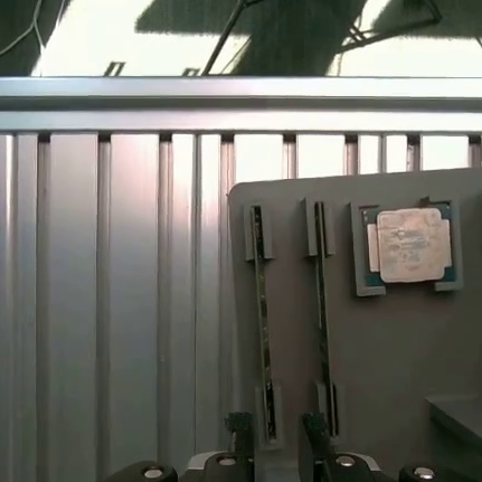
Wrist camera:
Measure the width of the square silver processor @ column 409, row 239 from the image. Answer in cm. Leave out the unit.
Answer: 4.9
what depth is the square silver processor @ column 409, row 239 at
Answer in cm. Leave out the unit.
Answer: 26.0
